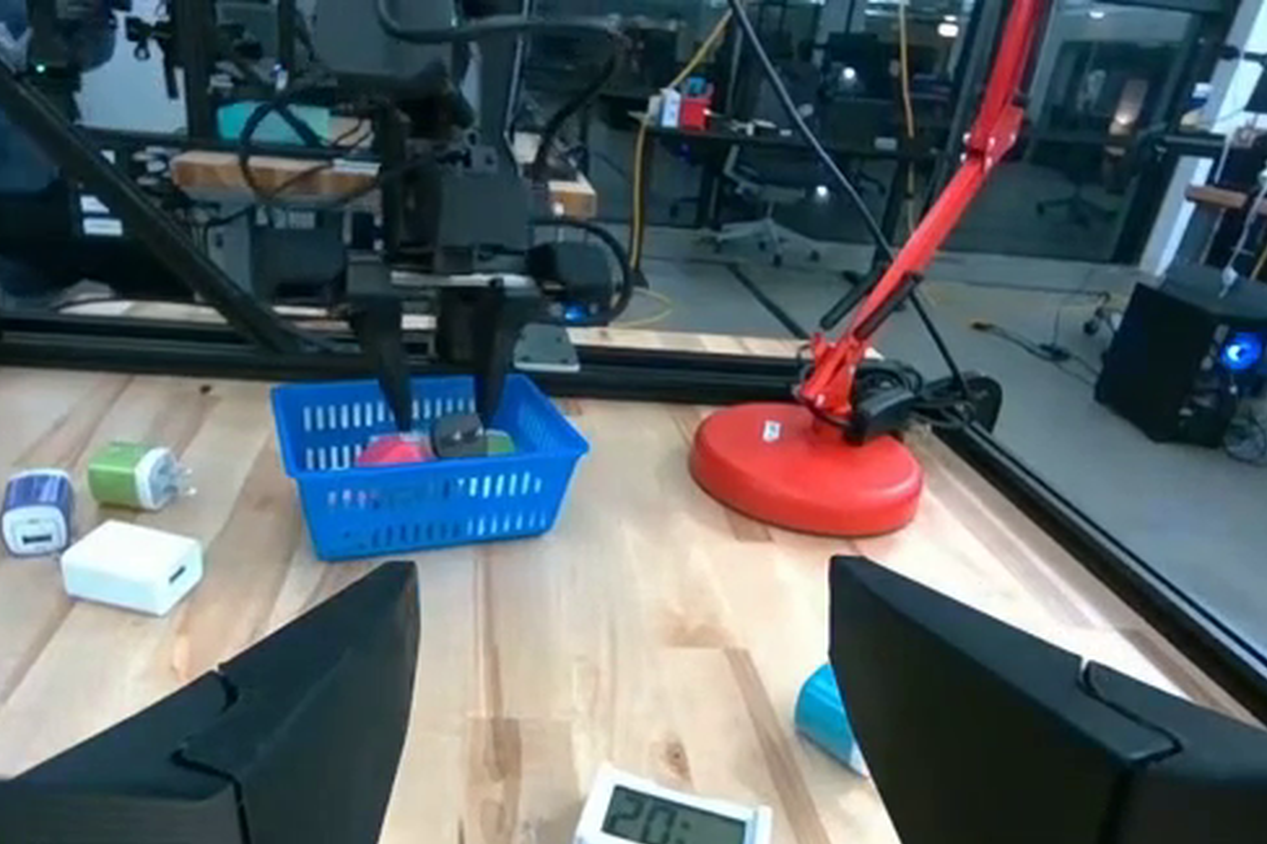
If the goal is to get the blue basket at 401,507 nearer the photo's vertical midline, should I tap its left or right side?

Left

If a printed copy of the photo were rotated by 180 degrees once, where would the white block at 131,567 be, right or left?

Right

